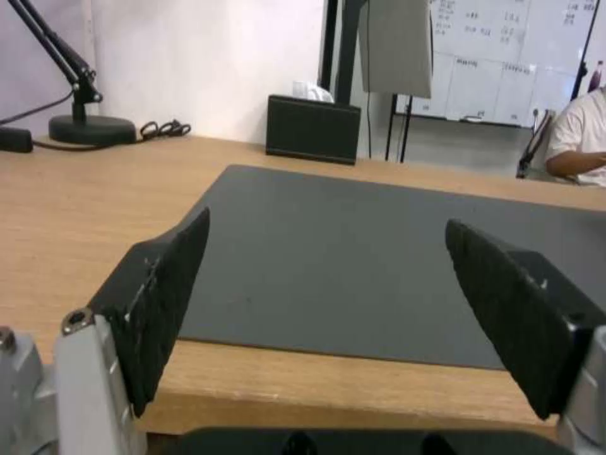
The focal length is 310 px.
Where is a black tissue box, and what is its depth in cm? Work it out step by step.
Location: (310, 130)
Edge pixels: (268, 124), (358, 135)
Size in pixels = sqrt((358 - 268)**2 + (135 - 124)**2) = 91 px
Actual size ~ 20.0 cm
Depth = focal length * actual size / size in pixels = 310 * 20.0 / 91 = 68.1 cm
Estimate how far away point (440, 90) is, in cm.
277.3
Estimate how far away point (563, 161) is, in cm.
175.4
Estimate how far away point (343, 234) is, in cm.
35.9
